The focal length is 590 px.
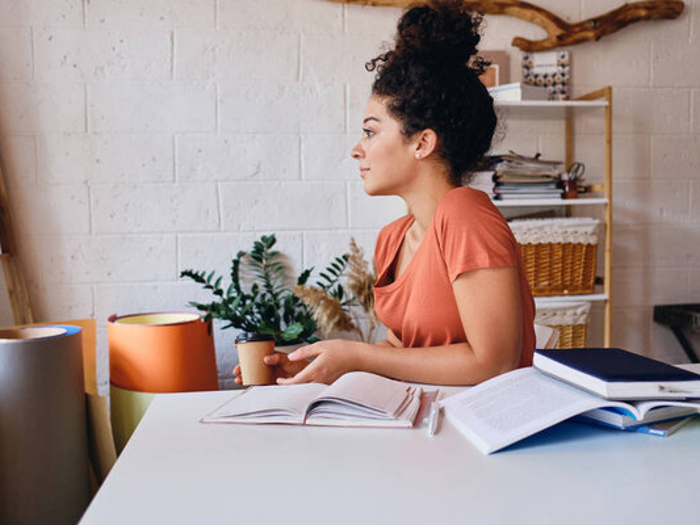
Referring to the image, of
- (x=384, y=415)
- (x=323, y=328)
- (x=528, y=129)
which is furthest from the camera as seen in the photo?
(x=528, y=129)

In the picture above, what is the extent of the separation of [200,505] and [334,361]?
516 mm

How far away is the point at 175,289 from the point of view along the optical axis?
248 cm

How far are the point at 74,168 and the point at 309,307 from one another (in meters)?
1.13

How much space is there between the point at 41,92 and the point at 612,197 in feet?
8.33

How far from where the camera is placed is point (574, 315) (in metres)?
2.43

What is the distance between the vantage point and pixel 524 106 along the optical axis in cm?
247

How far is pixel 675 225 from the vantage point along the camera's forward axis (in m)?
2.80

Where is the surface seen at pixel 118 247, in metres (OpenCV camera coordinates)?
(-0.97, -0.06, 2.44)

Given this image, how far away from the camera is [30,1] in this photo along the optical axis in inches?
92.0

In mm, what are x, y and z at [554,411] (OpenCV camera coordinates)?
(278, 202, 795)

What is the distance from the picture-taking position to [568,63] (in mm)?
2633

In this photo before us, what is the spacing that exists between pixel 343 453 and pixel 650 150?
257 cm

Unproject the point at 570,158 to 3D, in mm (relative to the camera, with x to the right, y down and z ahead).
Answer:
(1012, -479, 2694)

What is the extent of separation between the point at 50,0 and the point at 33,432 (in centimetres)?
188

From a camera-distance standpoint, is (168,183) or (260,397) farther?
(168,183)

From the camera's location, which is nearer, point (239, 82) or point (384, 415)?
point (384, 415)

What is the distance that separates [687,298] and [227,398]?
257cm

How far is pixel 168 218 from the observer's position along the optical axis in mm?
2459

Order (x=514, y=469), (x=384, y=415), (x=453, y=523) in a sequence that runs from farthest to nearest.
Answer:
1. (x=384, y=415)
2. (x=514, y=469)
3. (x=453, y=523)

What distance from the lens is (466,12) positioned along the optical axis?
141cm

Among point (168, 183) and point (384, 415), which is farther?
point (168, 183)

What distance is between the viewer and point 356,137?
8.33 ft
